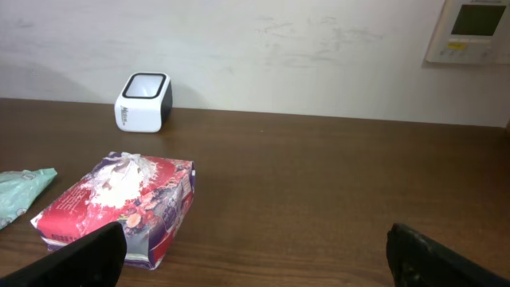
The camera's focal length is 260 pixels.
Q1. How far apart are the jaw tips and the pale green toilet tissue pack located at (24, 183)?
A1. 37.3 cm

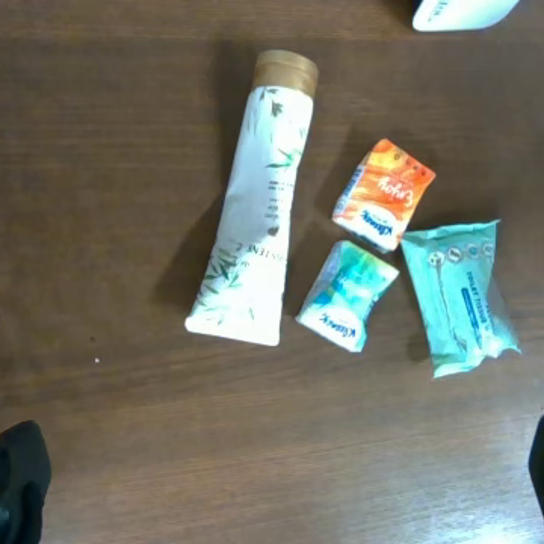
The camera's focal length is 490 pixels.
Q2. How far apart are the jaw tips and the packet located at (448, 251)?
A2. 32.0 cm

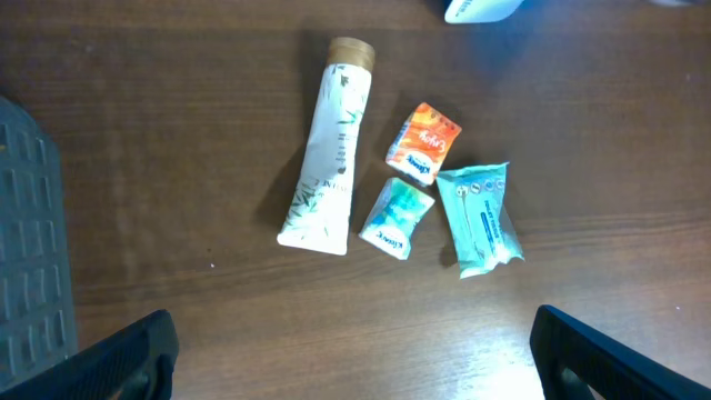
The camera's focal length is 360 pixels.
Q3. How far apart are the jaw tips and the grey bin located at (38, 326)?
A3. 29.3 cm

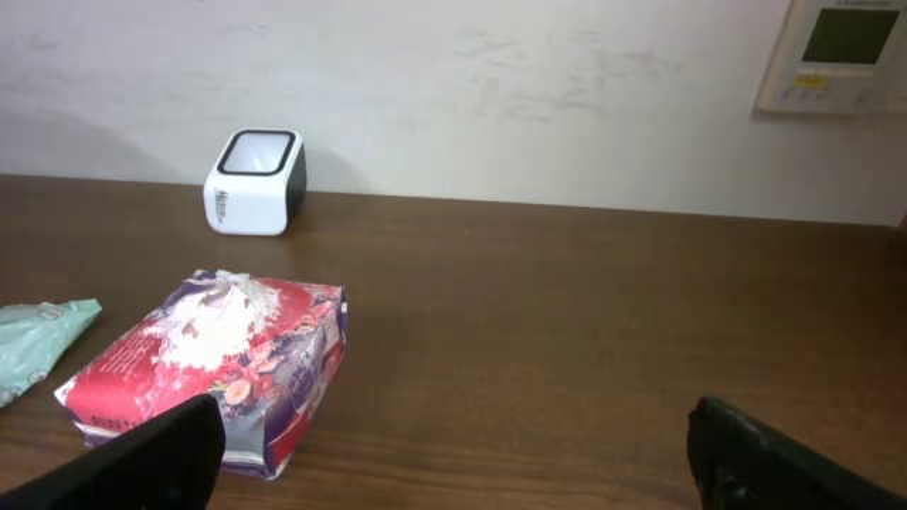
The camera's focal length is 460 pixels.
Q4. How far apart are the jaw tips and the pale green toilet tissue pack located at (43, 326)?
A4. 37.4 cm

